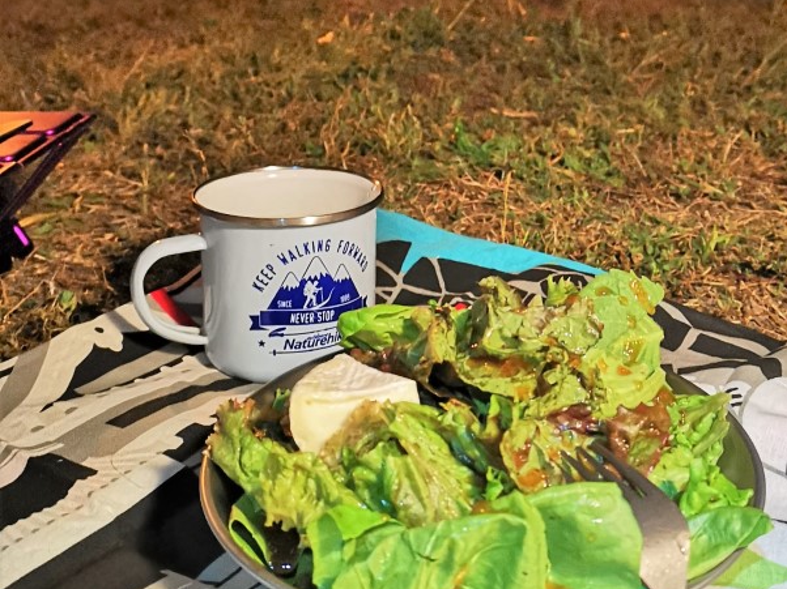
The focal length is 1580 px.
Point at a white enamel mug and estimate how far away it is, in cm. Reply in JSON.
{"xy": [273, 268], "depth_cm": 75.9}
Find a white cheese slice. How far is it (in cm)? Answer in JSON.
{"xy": [339, 397], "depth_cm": 62.0}
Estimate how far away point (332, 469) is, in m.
0.603
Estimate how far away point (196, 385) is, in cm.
81.3
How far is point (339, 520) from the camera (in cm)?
56.1
